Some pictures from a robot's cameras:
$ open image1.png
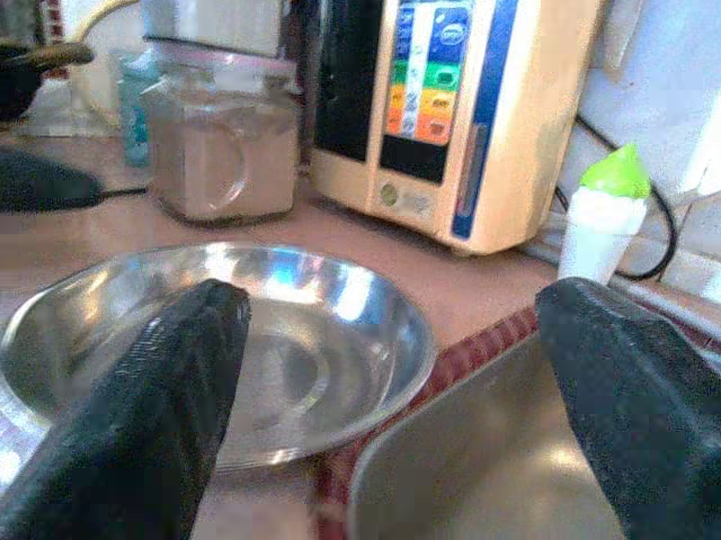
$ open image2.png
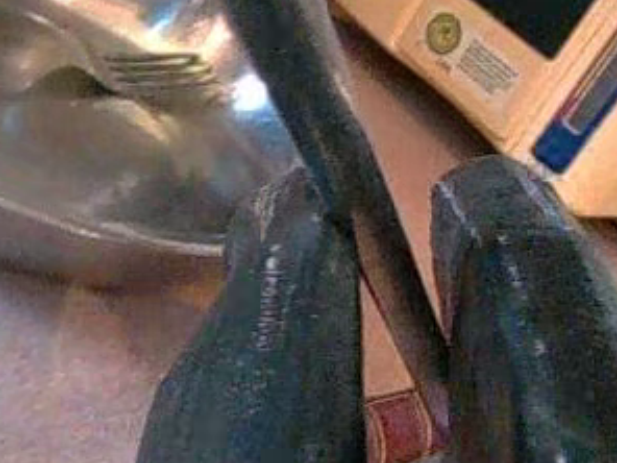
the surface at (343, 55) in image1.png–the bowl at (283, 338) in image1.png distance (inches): 11.6
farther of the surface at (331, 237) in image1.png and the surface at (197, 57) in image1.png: surface at (331, 237) in image1.png
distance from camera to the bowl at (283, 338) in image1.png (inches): 9.8
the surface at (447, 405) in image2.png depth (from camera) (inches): 3.8
